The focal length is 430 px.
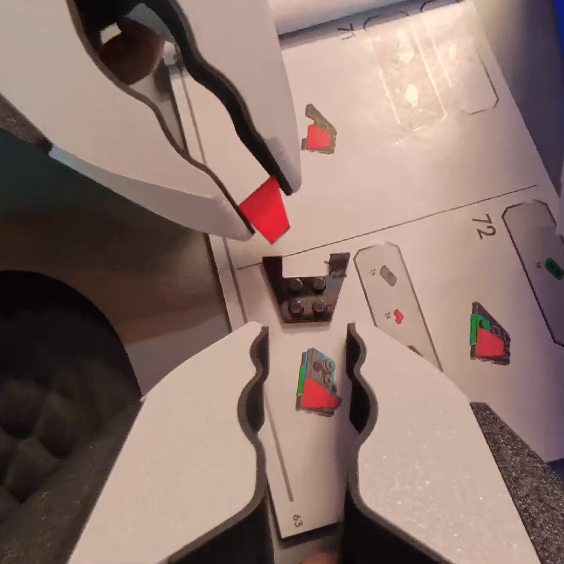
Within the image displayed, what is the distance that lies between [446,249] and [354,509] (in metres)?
0.114

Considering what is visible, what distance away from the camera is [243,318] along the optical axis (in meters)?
0.156

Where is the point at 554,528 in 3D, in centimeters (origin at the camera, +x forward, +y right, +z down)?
(6.0, 4.3, 3.9)

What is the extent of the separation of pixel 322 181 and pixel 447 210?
0.048m

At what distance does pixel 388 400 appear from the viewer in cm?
9.0

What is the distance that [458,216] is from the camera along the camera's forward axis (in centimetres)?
16.2

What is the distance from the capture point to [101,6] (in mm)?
142

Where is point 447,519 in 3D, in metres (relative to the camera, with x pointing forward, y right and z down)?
(0.062, 0.027, 0.038)

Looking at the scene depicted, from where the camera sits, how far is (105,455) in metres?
0.079

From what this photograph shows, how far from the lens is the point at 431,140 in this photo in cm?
17.5

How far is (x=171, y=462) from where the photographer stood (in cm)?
7.6

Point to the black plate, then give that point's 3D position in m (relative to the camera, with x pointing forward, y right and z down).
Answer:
(305, 292), at (0.154, 0.009, 0.005)

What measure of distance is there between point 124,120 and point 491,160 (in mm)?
128

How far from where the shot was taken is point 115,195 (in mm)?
183
